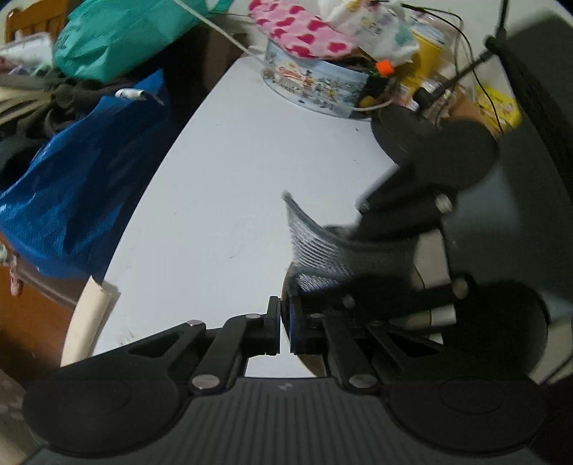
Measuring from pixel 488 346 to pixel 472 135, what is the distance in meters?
0.097

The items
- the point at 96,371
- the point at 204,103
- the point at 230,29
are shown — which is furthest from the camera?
the point at 230,29

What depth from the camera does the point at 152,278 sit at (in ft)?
0.668

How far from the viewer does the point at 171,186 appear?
0.829ft

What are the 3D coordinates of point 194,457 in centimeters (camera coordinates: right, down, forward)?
(-1.6, 3.9, 3.3)

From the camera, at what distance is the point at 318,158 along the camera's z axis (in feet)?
1.051

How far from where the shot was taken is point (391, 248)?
12.6cm

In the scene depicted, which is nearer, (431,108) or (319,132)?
(319,132)

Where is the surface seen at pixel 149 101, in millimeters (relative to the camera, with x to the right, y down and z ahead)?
(-198, -199, 316)

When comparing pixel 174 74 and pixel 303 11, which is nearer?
pixel 303 11

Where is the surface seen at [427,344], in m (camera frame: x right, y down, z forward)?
(0.049, 0.037, 0.077)

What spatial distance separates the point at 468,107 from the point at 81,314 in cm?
65.7

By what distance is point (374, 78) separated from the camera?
32.3 cm

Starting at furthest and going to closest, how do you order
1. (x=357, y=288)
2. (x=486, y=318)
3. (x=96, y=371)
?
1. (x=357, y=288)
2. (x=486, y=318)
3. (x=96, y=371)

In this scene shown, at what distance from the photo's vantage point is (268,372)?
18.8 centimetres

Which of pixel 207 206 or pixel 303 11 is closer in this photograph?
pixel 207 206

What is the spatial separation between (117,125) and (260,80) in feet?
0.805

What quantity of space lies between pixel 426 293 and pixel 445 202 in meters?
0.043

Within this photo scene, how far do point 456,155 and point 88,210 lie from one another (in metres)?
0.404

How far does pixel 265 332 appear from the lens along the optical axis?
101 millimetres

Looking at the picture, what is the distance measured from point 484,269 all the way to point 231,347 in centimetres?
10.0

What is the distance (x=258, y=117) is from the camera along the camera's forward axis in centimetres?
33.8

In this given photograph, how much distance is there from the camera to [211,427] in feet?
0.138
